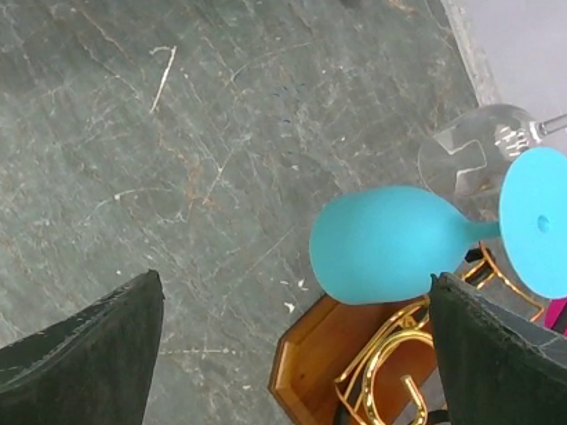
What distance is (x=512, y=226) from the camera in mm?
249

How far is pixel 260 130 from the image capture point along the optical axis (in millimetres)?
510

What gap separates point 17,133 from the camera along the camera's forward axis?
41.0 cm

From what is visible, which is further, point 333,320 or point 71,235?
point 333,320

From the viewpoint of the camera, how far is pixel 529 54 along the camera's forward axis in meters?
0.61

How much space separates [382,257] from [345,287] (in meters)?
0.05

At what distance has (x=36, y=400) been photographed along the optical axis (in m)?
0.08

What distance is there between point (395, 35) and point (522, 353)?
58.5 cm

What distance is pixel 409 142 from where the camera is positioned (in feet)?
1.96

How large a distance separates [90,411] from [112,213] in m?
0.35

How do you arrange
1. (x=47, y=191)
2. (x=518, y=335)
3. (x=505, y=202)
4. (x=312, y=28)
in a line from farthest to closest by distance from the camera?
(x=312, y=28), (x=47, y=191), (x=505, y=202), (x=518, y=335)

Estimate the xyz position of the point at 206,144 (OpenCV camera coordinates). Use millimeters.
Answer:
(-68, -60, 481)

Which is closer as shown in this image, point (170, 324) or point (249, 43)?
point (170, 324)

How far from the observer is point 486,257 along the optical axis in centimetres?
49.9

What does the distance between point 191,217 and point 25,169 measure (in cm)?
13.1

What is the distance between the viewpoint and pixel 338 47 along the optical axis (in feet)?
1.89

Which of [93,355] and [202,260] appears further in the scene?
[202,260]

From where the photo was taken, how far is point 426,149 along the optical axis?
44.7cm

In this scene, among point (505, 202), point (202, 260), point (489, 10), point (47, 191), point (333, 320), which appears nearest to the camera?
point (505, 202)

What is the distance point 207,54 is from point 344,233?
0.792 ft

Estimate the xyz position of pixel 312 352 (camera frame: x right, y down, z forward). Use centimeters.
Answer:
(2.6, 12.4, 47.2)

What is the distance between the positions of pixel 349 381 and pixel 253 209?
0.18 meters

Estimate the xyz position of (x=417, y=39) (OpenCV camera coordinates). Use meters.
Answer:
(0.159, -0.204, 0.637)
